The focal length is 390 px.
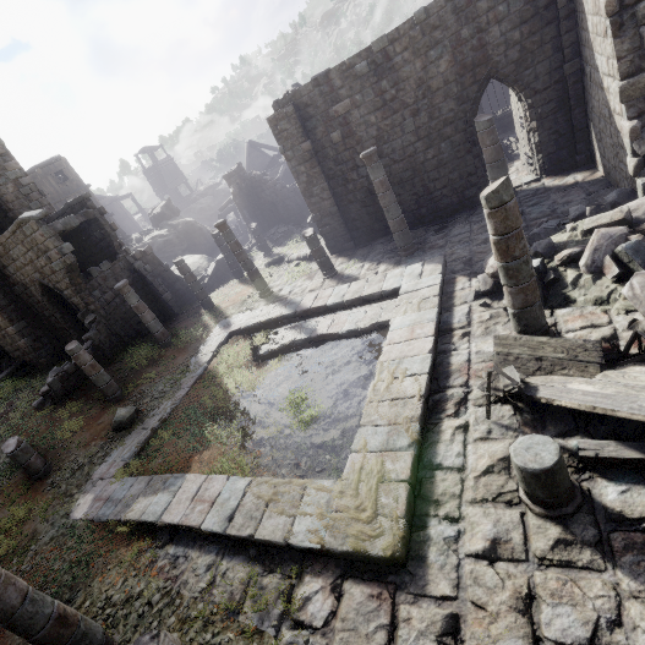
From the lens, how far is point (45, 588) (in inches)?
314

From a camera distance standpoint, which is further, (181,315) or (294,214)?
(294,214)

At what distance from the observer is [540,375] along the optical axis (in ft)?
24.0

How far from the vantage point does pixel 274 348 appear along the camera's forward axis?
14.1 meters

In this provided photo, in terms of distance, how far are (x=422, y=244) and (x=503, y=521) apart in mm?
11436

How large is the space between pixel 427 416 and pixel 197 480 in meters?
5.27

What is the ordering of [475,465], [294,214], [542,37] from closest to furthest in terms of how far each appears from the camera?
[475,465], [542,37], [294,214]

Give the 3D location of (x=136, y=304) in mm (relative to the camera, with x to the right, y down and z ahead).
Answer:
(-7890, -766, 16096)

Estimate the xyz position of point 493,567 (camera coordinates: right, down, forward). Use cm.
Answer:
(222, 319, 515)

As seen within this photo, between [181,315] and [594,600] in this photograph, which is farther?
[181,315]

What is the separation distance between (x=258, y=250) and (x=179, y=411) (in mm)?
17201

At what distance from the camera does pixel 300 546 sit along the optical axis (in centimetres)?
621

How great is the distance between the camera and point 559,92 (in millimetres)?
13660

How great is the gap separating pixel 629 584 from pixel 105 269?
20017mm

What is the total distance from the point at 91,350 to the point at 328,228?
11.9m

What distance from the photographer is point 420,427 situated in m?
7.35

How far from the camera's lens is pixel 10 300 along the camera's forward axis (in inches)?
725

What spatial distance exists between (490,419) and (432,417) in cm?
106

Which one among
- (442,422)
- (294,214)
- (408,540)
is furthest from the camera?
(294,214)

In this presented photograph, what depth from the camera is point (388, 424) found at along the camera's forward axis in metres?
7.69

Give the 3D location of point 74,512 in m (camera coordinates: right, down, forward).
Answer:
(-6.78, 5.17, 10.06)

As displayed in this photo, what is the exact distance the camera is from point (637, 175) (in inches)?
380

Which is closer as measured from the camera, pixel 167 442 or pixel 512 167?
pixel 167 442
